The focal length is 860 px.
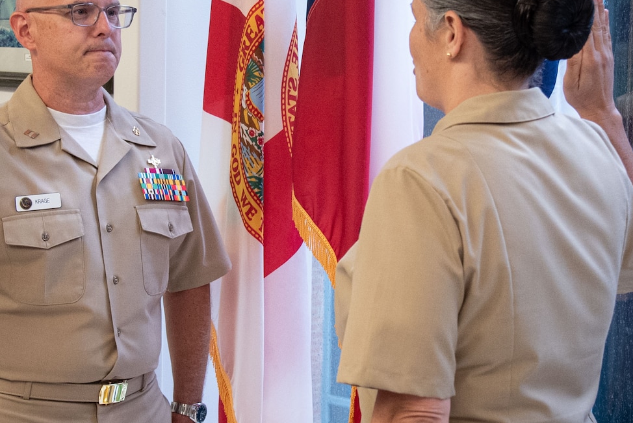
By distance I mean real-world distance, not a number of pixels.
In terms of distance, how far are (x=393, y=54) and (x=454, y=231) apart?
1.08 metres

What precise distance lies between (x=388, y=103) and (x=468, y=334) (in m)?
1.06

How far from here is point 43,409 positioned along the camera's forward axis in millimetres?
1833

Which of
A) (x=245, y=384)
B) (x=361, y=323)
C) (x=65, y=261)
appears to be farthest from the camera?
(x=245, y=384)

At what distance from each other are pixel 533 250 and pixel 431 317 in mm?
175

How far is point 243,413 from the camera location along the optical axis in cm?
232

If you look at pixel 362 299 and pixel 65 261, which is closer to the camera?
pixel 362 299

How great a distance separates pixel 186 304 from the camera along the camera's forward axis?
217cm

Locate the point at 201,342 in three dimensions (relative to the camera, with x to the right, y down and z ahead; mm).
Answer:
(-292, 331, 2182)

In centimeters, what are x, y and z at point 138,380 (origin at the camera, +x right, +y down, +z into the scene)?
(-40, 38, 195)

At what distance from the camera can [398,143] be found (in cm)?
216

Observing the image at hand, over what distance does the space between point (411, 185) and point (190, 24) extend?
153 cm

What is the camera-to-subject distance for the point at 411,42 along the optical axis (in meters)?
1.30

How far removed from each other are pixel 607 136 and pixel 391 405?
687mm

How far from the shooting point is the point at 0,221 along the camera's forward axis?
1.81 m

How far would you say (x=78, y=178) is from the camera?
1.90 metres

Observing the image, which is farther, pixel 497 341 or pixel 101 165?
pixel 101 165

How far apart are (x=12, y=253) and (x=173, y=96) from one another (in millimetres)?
859

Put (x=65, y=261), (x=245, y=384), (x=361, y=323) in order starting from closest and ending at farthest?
(x=361, y=323) → (x=65, y=261) → (x=245, y=384)

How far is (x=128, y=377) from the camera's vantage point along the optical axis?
191cm

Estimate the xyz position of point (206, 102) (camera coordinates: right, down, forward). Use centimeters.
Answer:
(-30, -29, 231)

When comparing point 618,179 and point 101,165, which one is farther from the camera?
point 101,165

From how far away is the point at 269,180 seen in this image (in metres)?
2.26
